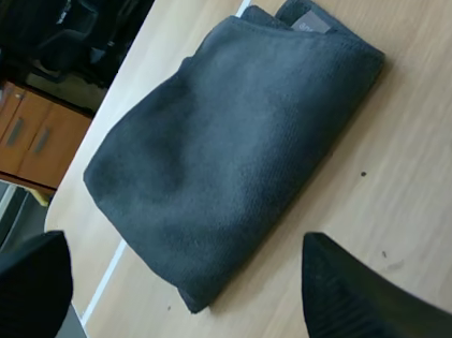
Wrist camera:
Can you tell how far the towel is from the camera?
About 0.313 metres.
